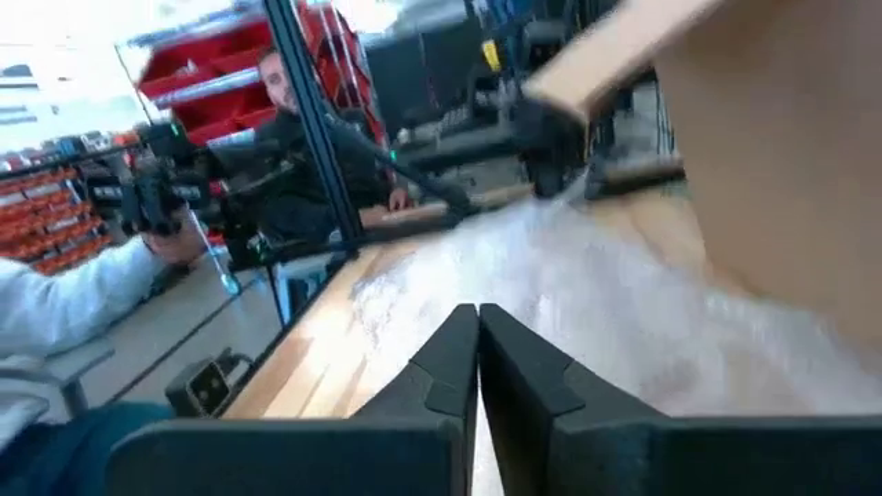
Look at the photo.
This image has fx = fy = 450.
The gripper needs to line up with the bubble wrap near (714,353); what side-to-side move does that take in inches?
Roughly 7.4 inches right.
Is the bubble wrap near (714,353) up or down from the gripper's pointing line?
It's down in the gripper's frame.
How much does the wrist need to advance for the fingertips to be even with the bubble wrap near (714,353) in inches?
The bubble wrap near (714,353) is 7.1 inches ahead.
